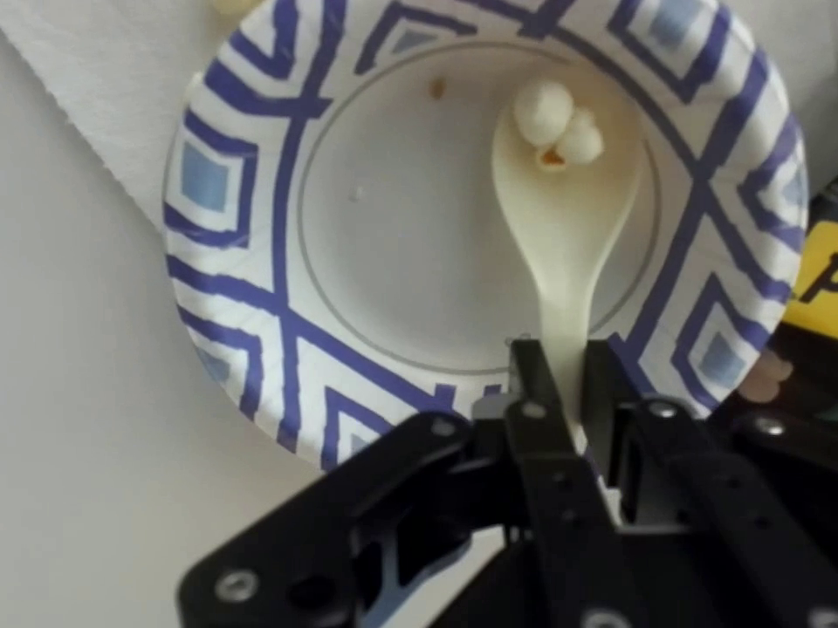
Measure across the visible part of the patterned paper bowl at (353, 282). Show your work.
Actual size ≈ 14.6 cm
Edges: (167, 234), (803, 234)
Apparent size = 803 - 167 = 636 px
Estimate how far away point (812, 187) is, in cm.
17.9
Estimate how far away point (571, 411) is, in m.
0.160
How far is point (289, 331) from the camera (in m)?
0.175
